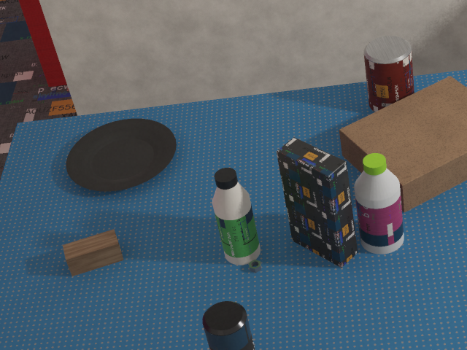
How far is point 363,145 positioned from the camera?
1.516 metres

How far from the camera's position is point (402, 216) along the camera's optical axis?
1.409 metres

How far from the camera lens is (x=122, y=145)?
1.695m

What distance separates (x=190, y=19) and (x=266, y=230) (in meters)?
0.711

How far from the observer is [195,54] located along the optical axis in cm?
212.1

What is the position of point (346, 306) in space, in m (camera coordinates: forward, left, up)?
(1.356, -0.150, -0.174)

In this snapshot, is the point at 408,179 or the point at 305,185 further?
the point at 408,179

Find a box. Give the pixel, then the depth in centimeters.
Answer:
(318, 200), 135.2 centimeters

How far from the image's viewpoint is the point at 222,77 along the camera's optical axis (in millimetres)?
2158

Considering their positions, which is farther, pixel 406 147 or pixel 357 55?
pixel 357 55

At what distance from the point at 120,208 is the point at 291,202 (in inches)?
12.18

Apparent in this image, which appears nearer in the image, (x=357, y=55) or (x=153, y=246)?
(x=153, y=246)

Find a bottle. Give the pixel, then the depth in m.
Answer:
(379,206), 1.359 m

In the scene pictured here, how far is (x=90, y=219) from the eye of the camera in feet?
5.161

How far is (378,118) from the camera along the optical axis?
1558mm

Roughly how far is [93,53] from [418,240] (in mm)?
954

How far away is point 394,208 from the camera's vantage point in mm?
1370

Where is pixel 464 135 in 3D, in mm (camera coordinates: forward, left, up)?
(1494, -337, 57)

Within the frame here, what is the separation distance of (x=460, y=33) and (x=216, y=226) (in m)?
0.822
